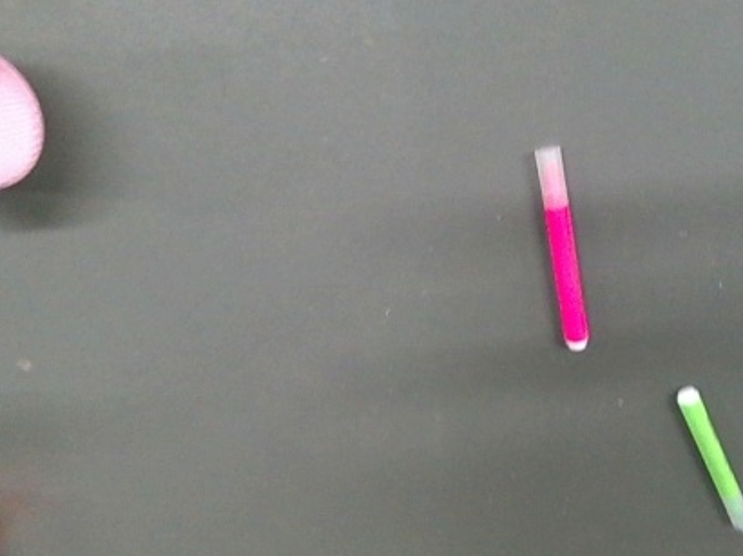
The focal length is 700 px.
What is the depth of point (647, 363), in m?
0.481
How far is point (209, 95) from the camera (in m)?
0.397
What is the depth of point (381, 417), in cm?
48.4
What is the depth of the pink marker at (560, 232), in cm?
44.9
